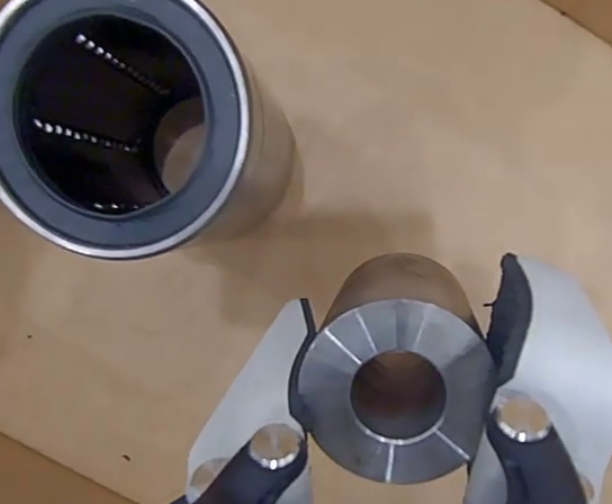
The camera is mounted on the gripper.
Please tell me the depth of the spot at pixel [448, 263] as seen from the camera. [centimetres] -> approx. 16.3 centimeters
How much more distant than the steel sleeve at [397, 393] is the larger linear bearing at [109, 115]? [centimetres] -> approx. 3.6 centimeters
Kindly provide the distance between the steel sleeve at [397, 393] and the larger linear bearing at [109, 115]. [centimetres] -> approx. 9.6 centimeters
